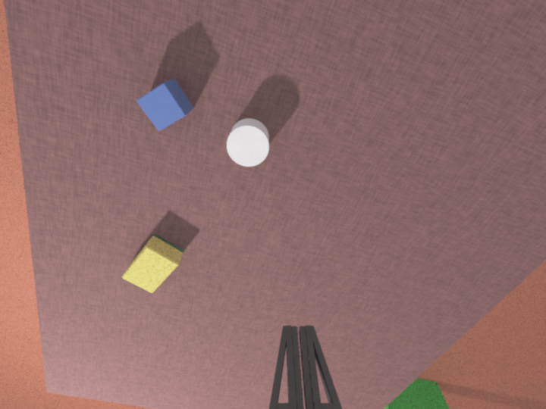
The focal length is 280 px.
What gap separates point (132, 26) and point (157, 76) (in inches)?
2.25

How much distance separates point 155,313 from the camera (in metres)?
0.591

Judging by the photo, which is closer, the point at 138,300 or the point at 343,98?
the point at 343,98

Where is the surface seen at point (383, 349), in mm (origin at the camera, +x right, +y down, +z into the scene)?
(258, 339, 660)

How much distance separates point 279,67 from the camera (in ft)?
1.173

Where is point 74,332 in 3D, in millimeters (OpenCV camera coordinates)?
(-436, 282, 621)

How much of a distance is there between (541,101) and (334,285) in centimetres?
42.1

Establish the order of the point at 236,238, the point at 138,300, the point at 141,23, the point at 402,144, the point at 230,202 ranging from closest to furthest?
the point at 141,23 → the point at 402,144 → the point at 230,202 → the point at 236,238 → the point at 138,300

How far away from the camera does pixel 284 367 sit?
0.695m

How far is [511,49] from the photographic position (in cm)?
34.9

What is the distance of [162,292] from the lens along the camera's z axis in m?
0.560

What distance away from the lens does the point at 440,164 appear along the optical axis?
0.426 meters

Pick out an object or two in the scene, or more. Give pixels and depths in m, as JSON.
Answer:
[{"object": "block", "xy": [165, 104], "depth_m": 0.338}, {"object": "cylinder", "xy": [248, 142], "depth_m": 0.368}, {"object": "sponge", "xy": [153, 263], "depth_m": 0.471}]

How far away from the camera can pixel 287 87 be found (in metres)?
0.369

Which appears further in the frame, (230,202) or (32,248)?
(32,248)

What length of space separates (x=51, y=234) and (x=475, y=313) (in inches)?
32.96

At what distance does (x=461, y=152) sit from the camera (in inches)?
16.39

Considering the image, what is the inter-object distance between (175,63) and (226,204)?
0.689 ft
